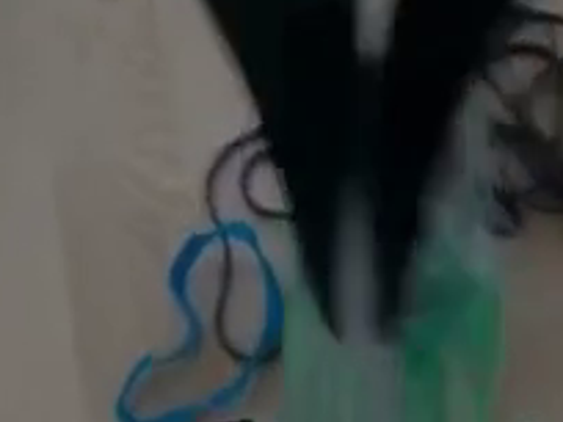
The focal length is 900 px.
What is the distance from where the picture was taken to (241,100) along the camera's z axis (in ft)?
0.99

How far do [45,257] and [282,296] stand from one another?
0.252ft

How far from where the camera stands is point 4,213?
0.958 feet

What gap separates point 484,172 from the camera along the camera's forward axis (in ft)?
0.93

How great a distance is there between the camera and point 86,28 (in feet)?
1.04

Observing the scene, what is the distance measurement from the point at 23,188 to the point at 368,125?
20.0cm

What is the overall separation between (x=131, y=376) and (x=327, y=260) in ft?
0.51

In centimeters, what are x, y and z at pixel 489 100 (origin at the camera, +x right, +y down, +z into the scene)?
(6.7, -3.5, 29.3)

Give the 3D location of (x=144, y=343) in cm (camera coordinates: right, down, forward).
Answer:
(-4.2, 4.1, 27.1)

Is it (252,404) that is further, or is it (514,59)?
(514,59)

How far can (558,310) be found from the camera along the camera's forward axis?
0.870 ft

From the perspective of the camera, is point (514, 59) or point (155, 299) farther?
point (514, 59)

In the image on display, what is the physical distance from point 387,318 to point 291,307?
0.14 meters

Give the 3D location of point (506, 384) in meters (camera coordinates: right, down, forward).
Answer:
(0.066, 0.051, 0.258)

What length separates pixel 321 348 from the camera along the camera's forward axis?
0.26 m

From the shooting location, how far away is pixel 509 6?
0.347 feet

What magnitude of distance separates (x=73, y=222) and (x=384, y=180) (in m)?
0.19

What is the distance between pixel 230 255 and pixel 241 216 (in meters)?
0.01

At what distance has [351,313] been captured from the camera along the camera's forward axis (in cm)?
13.2

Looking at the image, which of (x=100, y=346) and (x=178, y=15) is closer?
(x=100, y=346)

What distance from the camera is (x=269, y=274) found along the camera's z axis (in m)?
0.27
